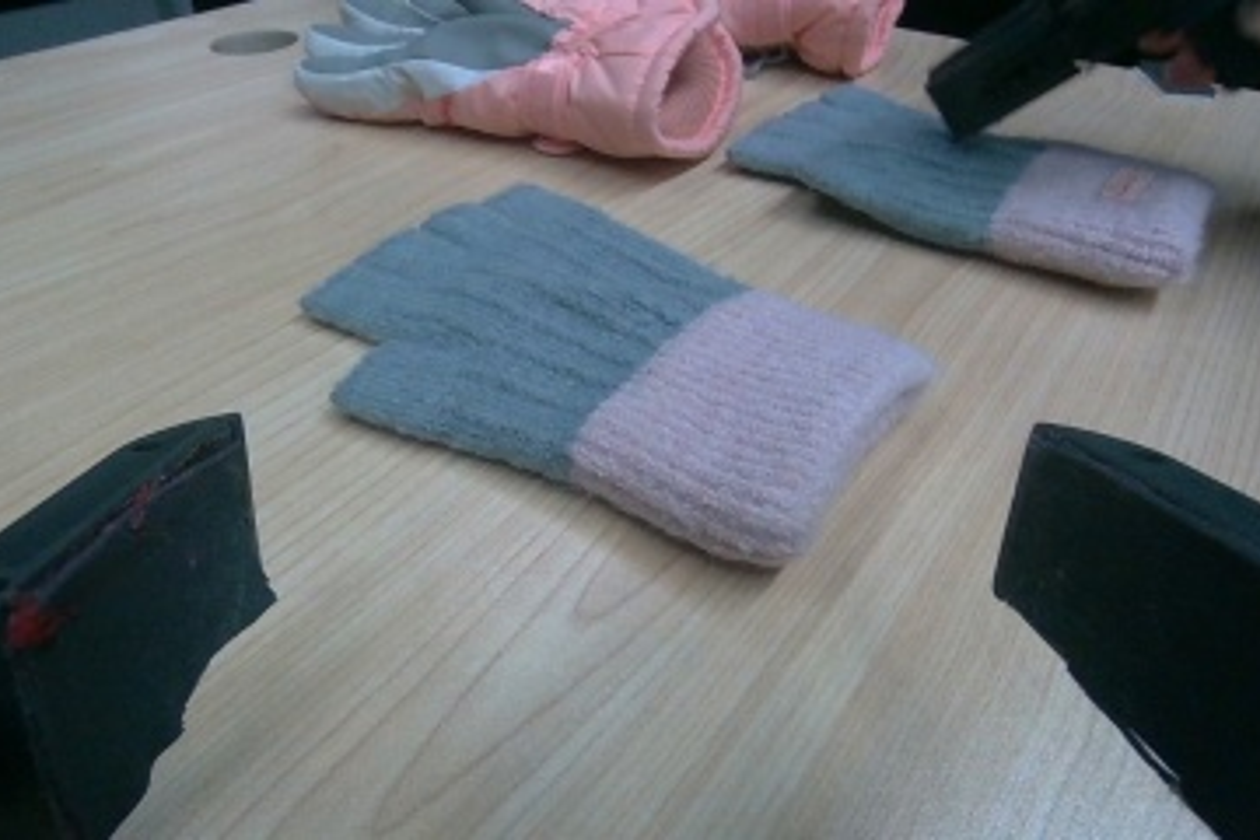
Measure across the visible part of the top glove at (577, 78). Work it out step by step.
Actual size ≈ 19.2 cm
Opposite edges: (295, 78), (740, 78)
Size in the image = 740 - 295 = 445 px
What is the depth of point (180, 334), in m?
0.22
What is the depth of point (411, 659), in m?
0.14
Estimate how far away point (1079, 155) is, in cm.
27.0
